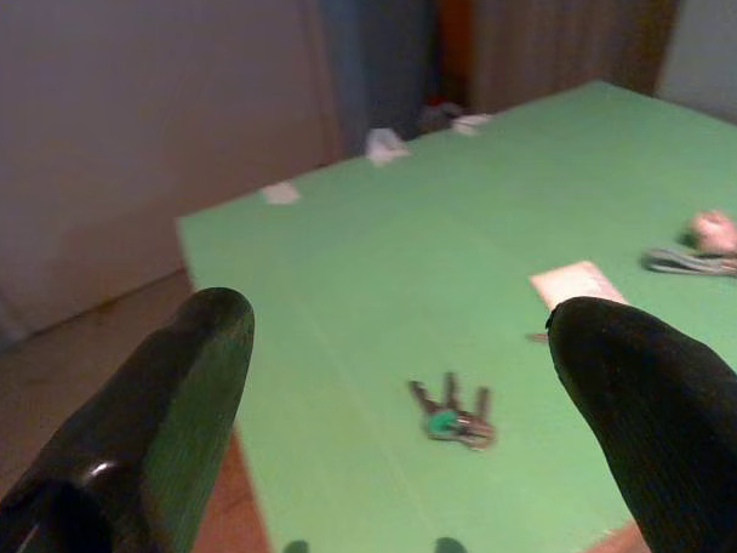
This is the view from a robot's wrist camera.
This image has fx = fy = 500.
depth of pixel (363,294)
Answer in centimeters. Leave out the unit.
41.2
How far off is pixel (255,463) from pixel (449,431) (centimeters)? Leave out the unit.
12.3
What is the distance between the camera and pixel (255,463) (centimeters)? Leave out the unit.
30.7
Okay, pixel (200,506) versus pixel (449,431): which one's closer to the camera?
pixel (200,506)
